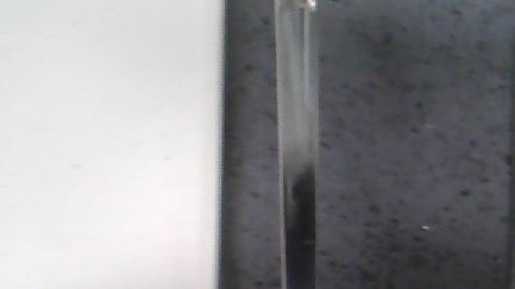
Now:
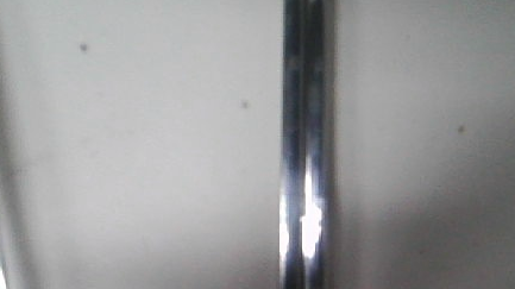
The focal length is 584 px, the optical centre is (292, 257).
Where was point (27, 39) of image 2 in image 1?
out of view
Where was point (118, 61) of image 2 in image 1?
out of view
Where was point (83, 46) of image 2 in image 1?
out of view
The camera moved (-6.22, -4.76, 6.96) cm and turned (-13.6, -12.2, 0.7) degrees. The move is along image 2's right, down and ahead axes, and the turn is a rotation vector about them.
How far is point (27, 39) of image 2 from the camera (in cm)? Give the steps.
Same point in image 1: out of view, so can't triangulate
Depth by eye ≈ 12.0 cm
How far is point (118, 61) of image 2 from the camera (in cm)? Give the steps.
Same point in image 1: out of view, so can't triangulate
Depth by eye ≈ 11.9 cm
